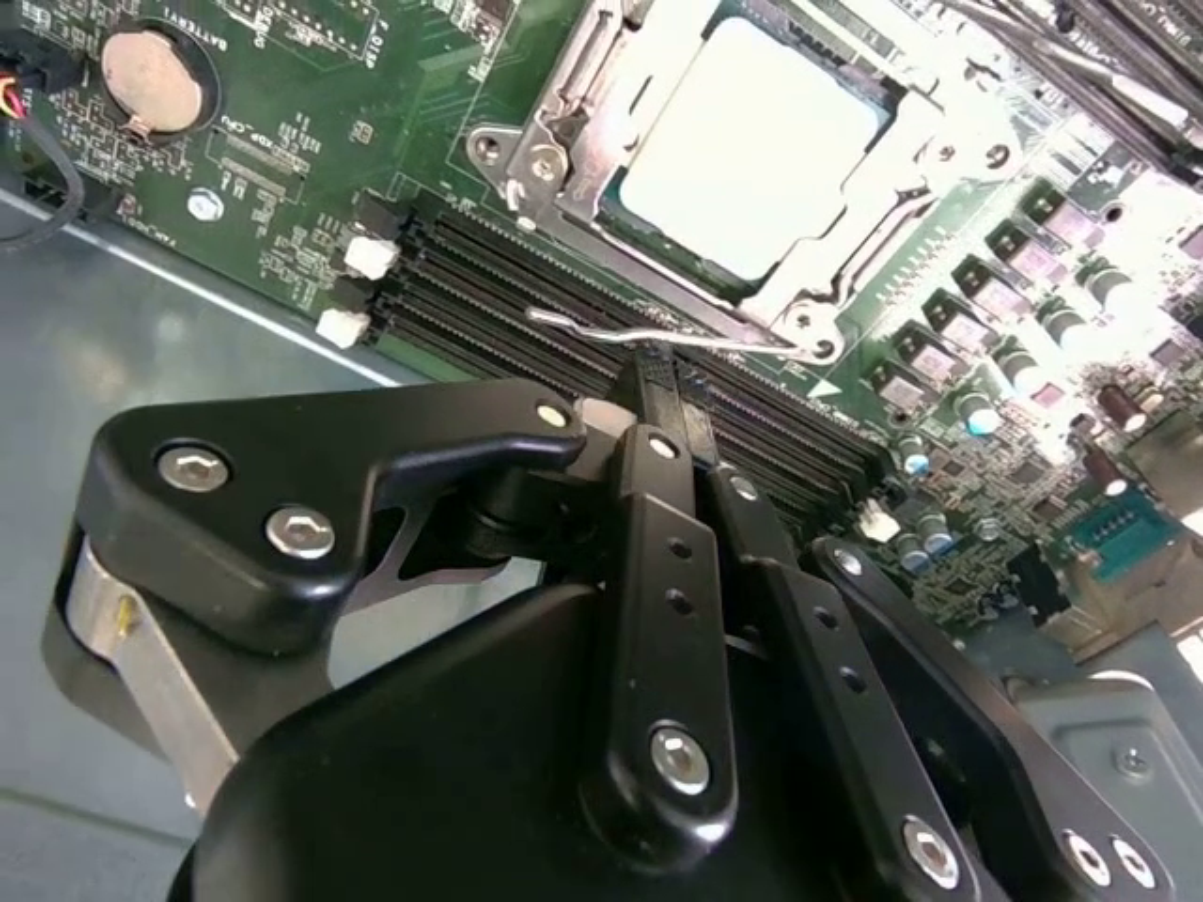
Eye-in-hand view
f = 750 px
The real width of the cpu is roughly 4.3 cm.
